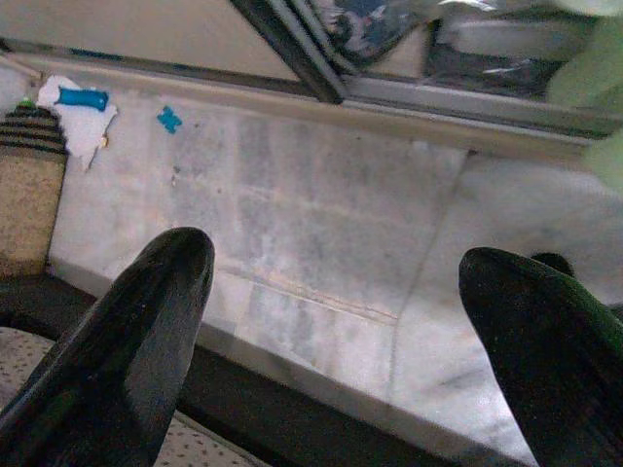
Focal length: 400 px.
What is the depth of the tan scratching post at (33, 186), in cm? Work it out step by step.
Physical size ≈ 39.1 cm
Opposite edges: (33, 103), (33, 273)
Size in the image = 273 - 103 = 170 px
Depth = focal length * physical size / size in the image = 400 * 39.1 / 170 = 92.0 cm
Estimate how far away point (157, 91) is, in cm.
83.3
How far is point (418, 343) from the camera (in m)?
0.646
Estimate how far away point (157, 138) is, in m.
0.839
